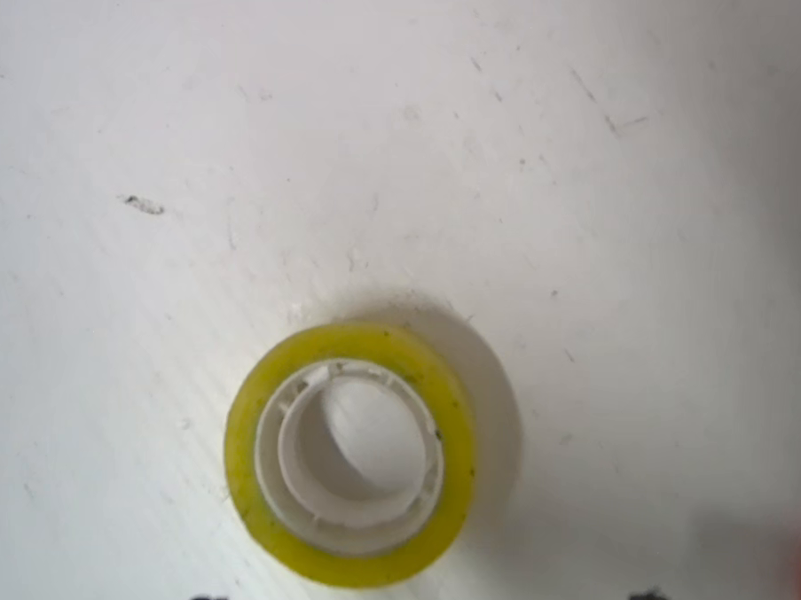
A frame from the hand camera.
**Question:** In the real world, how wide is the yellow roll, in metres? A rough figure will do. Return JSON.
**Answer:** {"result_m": 0.05}

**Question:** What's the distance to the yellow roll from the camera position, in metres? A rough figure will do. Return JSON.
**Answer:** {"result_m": 0.11}

